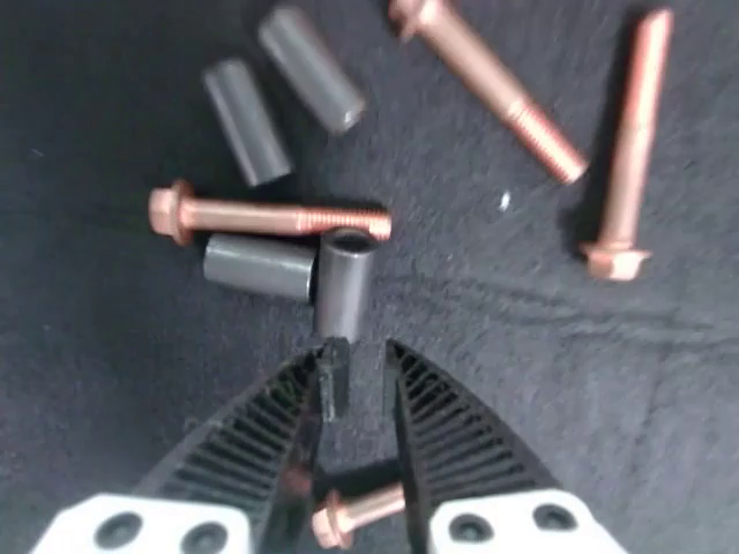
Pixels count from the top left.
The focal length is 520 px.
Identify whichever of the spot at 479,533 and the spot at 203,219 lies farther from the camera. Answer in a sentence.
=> That would be the spot at 203,219.
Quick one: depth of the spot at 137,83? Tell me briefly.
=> Somewhere near 19.4 cm.
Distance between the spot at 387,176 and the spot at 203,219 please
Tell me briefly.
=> 6.7 cm or so.
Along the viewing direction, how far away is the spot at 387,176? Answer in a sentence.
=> The depth is 18.3 cm.
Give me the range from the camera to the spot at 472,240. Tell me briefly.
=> 18.1 cm from the camera.
